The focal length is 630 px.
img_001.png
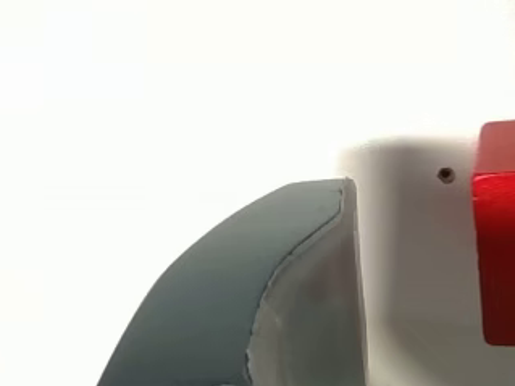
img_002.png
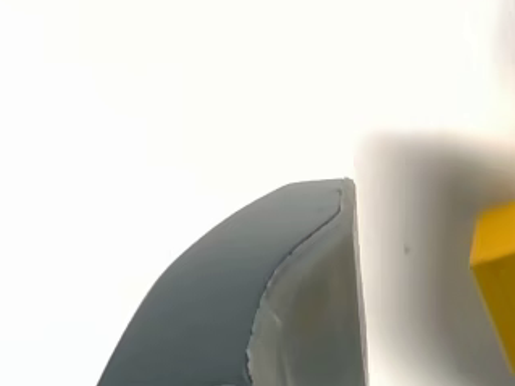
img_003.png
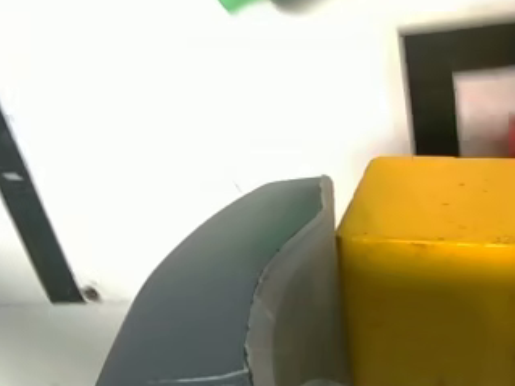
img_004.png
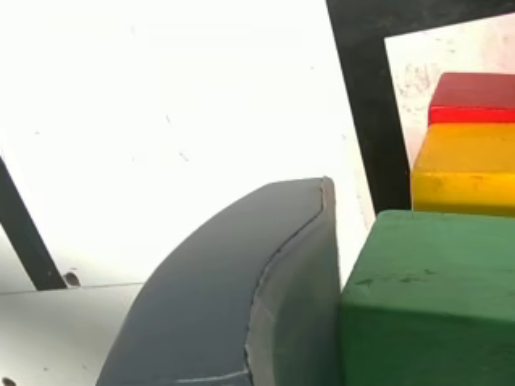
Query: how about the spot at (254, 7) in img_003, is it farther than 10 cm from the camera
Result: Yep
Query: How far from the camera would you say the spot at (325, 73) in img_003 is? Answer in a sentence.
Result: As far as I can tell, the spot at (325, 73) in img_003 is 23.7 cm from the camera.
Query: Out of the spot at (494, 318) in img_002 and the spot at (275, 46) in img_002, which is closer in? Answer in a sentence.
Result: In the depth comparison of the spot at (494, 318) in img_002 and the spot at (275, 46) in img_002, the closer one is the spot at (494, 318) in img_002.
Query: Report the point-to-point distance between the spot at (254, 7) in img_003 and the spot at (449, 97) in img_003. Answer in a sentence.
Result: The distance of the spot at (254, 7) in img_003 from the spot at (449, 97) in img_003 is about 7.8 cm.
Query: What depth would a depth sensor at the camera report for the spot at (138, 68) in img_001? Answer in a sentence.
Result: The estimated depth of the spot at (138, 68) in img_001 from the camera is 18.5 cm.
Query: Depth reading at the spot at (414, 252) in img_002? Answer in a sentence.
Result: The spot at (414, 252) in img_002 has a depth from the camera of 21.7 cm.
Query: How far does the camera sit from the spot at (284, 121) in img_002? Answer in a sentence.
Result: Along the camera's viewing axis, the spot at (284, 121) in img_002 is 21.8 cm out.
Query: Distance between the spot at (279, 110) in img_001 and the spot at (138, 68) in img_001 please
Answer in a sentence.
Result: Going straight from the spot at (279, 110) in img_001 to the spot at (138, 68) in img_001 covers 4.2 cm.
